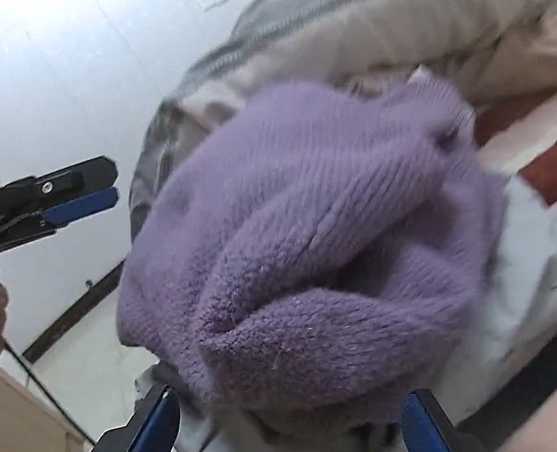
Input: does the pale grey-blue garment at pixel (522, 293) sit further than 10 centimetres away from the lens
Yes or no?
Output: yes
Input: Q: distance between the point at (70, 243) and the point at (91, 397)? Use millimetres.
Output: 1023 millimetres
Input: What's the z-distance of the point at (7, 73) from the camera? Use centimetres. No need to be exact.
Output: 182 centimetres
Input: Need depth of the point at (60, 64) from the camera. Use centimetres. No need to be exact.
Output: 194 centimetres
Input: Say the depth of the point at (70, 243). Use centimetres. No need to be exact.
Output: 224 centimetres
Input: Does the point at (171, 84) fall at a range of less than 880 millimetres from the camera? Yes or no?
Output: no
